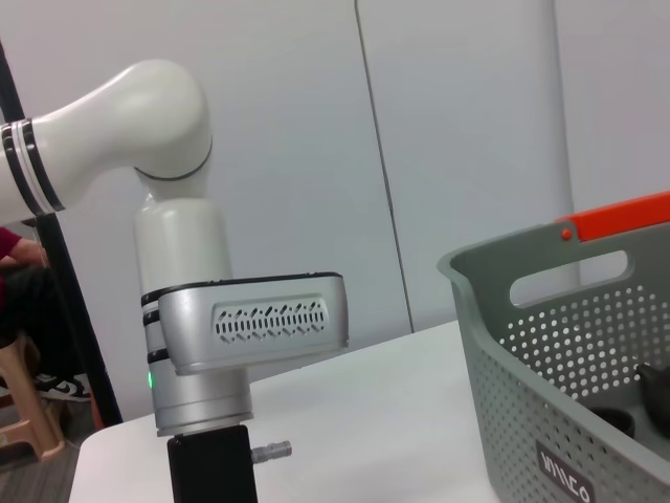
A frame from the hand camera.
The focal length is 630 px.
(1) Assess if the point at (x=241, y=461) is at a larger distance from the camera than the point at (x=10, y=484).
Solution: no
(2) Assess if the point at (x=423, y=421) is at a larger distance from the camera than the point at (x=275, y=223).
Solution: no
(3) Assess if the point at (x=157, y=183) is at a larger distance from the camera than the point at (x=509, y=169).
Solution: no
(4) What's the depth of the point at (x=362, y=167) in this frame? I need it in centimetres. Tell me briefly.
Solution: Estimated at 77.8 centimeters.
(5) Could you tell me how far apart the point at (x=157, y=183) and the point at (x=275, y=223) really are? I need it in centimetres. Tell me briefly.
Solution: Straight line: 35.4 centimeters.
